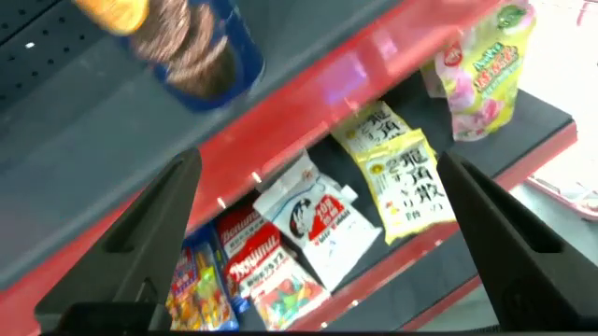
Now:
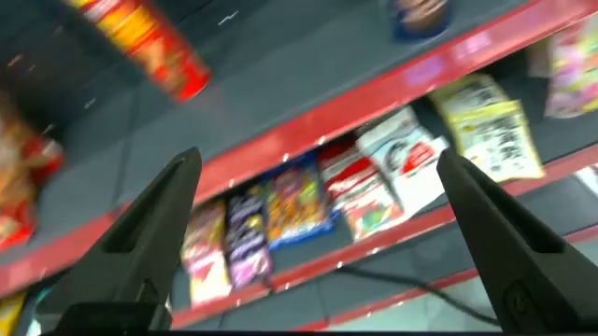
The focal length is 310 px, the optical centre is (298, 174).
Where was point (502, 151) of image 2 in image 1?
[418, 191]
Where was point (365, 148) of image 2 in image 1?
[266, 212]
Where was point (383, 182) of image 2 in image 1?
[291, 254]
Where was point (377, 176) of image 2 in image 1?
[282, 248]
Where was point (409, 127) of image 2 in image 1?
[313, 177]
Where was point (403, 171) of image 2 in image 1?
[312, 236]
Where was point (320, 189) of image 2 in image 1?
[219, 273]
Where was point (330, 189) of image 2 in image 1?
[231, 271]
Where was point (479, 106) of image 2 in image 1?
[385, 140]
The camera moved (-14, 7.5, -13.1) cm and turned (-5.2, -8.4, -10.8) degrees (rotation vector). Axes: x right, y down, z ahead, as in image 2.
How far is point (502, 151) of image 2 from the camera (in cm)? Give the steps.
In image 1: (418, 191)
Lens distortion: small
Corrected for the turn = (418, 191) rotated by (5.2, 8.4, 10.8) degrees = (470, 191)
Parallax in y = 191 - 151 = 40 px
Pixels from centre = 191 - 174 = 17 px
Depth = (focal length * move down - pixels from centre * move ahead) / parallax = (310 * 7.5 - 17 * (-13.1)) / 40 = (2325 - (-222.7)) / 40 = 2547.7 / 40 = 63.7 cm
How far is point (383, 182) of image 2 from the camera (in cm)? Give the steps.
In image 1: (291, 254)
Lens distortion: small
Corrected for the turn = (291, 254) rotated by (5.2, 8.4, 10.8) degrees = (324, 227)
Parallax in x = 324 - 383 = -59 px
Pixels from centre = 324 - 298 = 26 px
Depth = (focal length * move right - pixels from centre * move ahead) / parallax = (310 * (-14) - 26 * (-13.1)) / (-59) = (-4340 - (-340.6)) / (-59) = -3999.4 / (-59) = 67.8 cm
